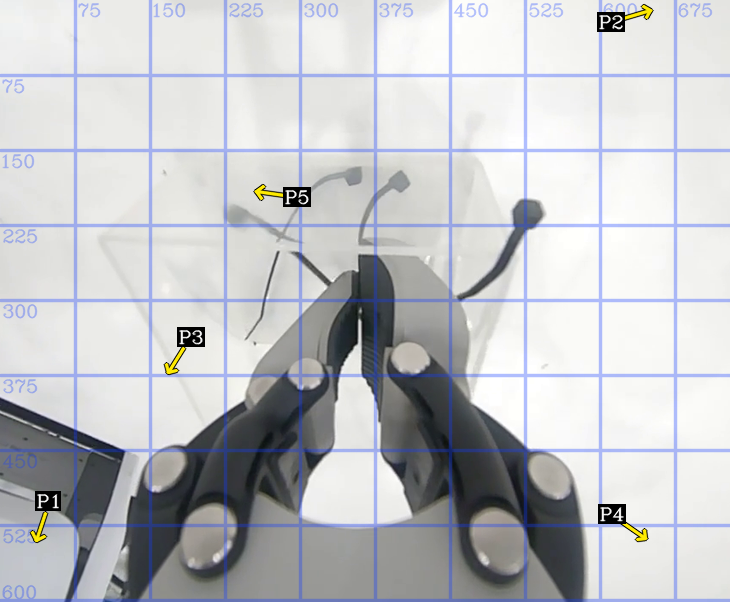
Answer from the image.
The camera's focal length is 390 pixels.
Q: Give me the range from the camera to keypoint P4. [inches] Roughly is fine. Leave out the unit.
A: 11
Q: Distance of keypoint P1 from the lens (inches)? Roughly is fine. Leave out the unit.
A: 12
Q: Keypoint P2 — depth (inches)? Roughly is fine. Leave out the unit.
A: 3
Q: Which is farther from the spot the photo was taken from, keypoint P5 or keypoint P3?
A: keypoint P3
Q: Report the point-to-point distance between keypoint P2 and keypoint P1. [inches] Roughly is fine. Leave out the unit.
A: 18
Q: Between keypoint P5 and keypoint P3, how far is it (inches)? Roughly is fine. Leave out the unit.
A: 5
